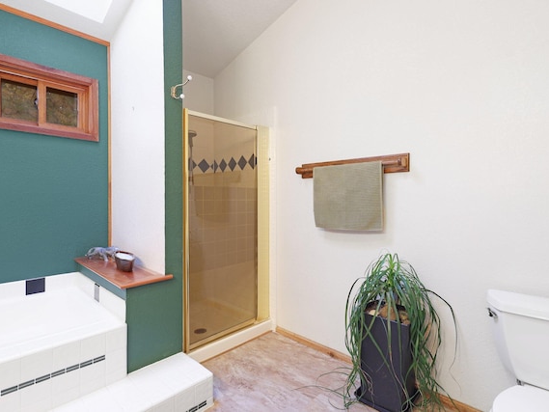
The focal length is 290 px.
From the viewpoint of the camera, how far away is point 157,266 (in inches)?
71.3

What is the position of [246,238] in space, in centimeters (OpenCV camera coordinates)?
(-23, 27, 240)

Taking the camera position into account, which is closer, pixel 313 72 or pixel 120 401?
pixel 120 401

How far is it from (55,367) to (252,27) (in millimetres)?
2608

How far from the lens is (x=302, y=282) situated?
2242 millimetres

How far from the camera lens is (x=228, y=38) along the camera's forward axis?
249 cm

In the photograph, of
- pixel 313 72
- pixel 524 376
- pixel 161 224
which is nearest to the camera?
pixel 524 376

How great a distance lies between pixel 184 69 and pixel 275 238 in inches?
74.9

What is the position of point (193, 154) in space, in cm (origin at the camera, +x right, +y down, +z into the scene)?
(-55, -35, 197)

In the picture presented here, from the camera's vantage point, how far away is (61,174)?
2158 mm

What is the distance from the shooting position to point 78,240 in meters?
2.26

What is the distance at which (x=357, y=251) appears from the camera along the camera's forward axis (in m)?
1.89

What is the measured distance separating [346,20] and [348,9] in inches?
2.8

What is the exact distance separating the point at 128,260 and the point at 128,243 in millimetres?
389

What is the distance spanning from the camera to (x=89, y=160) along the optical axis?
7.48 feet

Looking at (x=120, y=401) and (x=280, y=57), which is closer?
(x=120, y=401)

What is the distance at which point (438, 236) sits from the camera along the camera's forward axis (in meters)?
1.55

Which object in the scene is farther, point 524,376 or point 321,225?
point 321,225

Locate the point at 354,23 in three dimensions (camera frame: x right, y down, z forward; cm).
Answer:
(53, -120, 187)

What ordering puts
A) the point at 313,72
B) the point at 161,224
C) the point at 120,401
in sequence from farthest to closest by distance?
the point at 313,72, the point at 161,224, the point at 120,401

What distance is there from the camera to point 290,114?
2282 millimetres

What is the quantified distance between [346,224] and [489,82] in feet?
3.40

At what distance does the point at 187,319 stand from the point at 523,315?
1864 millimetres
